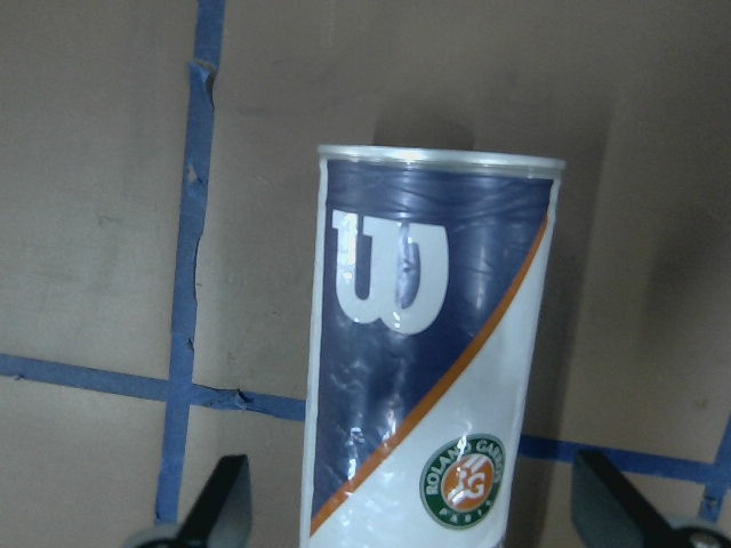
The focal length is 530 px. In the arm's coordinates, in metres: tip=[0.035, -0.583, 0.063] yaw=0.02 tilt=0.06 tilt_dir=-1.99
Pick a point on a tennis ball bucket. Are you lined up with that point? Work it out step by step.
Tennis ball bucket: pixel (430, 365)
Going straight down, the gripper lands at: (408, 468)
Offset right in the picture ≈ 0.006 m
Offset up in the picture ≈ 0.035 m
Picture right, in the arm's axes = (cos(yaw), sin(yaw)) = (cos(0.02), sin(0.02)) = (1.000, 0.020)
Picture up, in the arm's axes = (-sin(yaw), cos(yaw)) = (-0.020, 1.000)
Move = offset right × picture right + offset up × picture up = 0.006 × (1.000, 0.020) + 0.035 × (-0.020, 1.000) = (0.005, 0.035) m
Goal = tip + move = (0.035, -0.583) + (0.005, 0.035) = (0.040, -0.548) m
Distance to move = √(0.005² + 0.035²) = 0.035 m
Lined up (within 0.02 m)? 0.035 ≥ 0.02, so no
